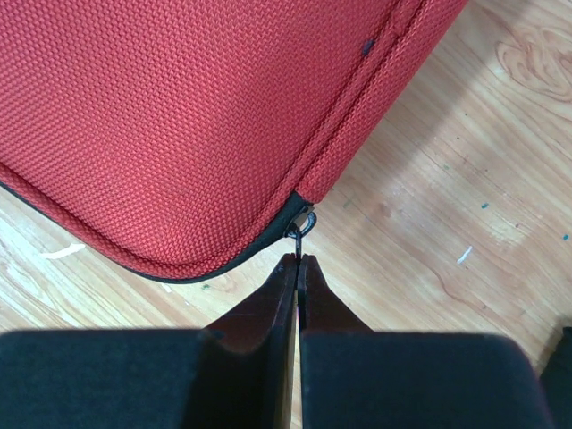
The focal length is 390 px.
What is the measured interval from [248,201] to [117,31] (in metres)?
0.059

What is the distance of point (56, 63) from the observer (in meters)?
0.115

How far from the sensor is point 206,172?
115mm

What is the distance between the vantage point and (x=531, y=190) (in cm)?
18.9

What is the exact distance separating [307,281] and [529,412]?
82mm

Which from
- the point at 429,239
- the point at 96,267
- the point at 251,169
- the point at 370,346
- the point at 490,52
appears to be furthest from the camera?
the point at 96,267

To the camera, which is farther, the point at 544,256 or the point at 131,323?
the point at 131,323

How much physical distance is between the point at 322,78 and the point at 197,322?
185 mm

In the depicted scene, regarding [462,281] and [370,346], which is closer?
[370,346]

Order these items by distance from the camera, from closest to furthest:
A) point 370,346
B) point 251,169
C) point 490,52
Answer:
1. point 370,346
2. point 251,169
3. point 490,52

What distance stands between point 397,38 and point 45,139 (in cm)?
11.0

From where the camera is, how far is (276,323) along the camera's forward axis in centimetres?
8.0

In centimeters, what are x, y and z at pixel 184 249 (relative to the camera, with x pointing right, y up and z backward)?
(-3.2, -1.1, -12.4)

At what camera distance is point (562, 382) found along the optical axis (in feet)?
0.637

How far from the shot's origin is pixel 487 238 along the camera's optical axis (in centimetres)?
19.9

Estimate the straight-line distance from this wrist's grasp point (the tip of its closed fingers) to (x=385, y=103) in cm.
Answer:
6.8

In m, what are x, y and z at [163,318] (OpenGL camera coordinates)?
(-0.077, -0.066, -0.249)

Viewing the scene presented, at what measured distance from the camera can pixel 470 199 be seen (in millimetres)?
196

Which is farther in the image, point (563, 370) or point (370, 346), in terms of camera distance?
point (563, 370)

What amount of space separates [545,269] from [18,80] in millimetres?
242

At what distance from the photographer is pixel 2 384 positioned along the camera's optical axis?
33 millimetres

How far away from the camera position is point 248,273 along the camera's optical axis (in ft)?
0.757

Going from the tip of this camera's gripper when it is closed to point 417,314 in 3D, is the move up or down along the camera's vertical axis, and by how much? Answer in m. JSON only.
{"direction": "down", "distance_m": 0.039}

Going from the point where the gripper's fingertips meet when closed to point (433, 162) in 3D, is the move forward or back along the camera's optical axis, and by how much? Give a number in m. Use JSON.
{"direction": "forward", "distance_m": 0.046}

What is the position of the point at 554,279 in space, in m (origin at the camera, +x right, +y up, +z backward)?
(0.146, -0.035, -0.197)

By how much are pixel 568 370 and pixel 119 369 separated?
9.42 inches

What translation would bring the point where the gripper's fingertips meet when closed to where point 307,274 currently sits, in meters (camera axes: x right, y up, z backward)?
(0.001, 0.001, 0.034)
